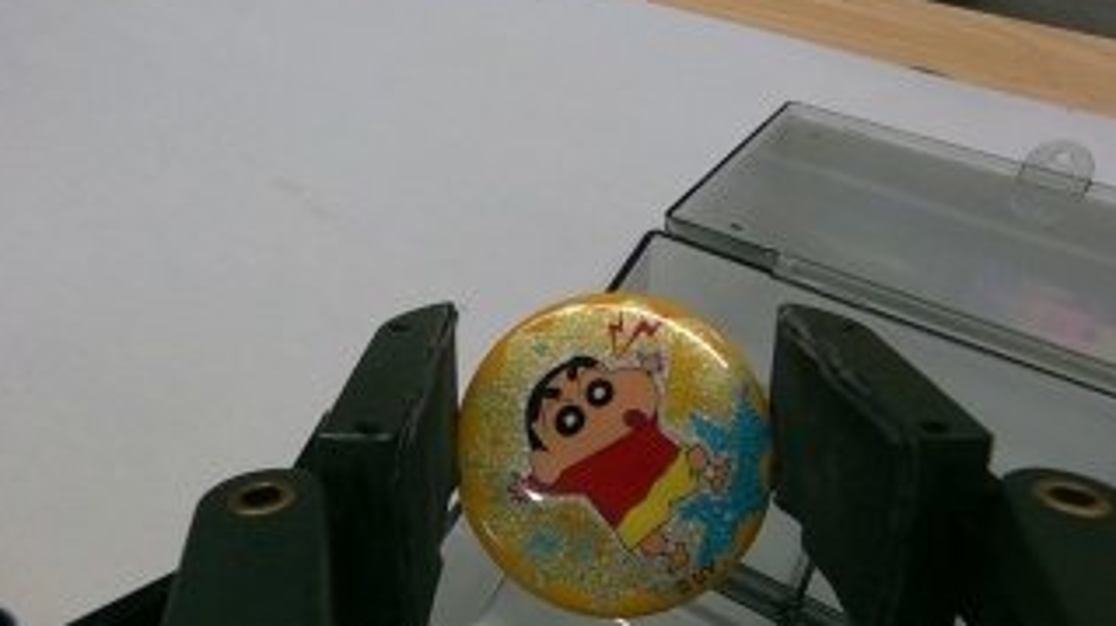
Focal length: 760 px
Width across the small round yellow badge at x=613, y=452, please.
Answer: From the image, the width of the small round yellow badge at x=613, y=452 is estimated at 3.8 cm.
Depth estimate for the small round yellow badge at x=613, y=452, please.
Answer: The z-distance from the camera to the small round yellow badge at x=613, y=452 is 9.0 cm.
